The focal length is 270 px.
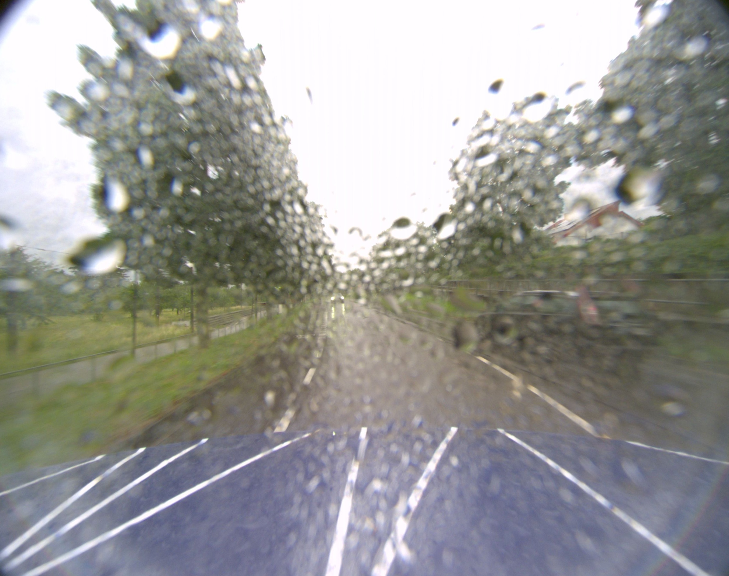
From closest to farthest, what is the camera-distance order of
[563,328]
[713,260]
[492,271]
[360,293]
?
1. [563,328]
2. [713,260]
3. [492,271]
4. [360,293]

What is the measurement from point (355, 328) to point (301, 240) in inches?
330

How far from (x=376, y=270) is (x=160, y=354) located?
29.7 m

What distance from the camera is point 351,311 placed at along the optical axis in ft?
68.2

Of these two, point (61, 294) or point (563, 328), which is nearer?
point (563, 328)

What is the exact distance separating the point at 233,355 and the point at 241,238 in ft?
9.53

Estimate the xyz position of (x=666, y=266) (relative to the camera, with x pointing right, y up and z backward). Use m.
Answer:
(9.78, 0.68, -8.61)

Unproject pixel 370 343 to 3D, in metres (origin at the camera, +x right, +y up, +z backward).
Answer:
(0.18, -1.74, -8.33)

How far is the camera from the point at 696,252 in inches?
307

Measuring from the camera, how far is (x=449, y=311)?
16.6 meters

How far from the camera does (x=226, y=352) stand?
649 cm

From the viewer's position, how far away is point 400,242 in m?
50.6

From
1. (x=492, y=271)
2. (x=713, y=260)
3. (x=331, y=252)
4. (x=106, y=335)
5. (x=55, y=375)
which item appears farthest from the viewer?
(x=331, y=252)

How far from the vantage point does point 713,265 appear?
7540 millimetres

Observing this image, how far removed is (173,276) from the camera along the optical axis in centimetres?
677

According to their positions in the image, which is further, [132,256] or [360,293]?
[360,293]

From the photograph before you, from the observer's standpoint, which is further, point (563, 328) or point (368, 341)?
point (368, 341)

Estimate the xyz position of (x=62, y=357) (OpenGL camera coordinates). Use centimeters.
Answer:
(-1472, -342, -1295)

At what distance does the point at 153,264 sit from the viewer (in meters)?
5.98

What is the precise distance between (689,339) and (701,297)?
589 cm

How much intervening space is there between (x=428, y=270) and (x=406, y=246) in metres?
6.32

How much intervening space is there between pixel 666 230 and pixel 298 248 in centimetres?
1947

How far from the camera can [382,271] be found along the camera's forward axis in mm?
35551
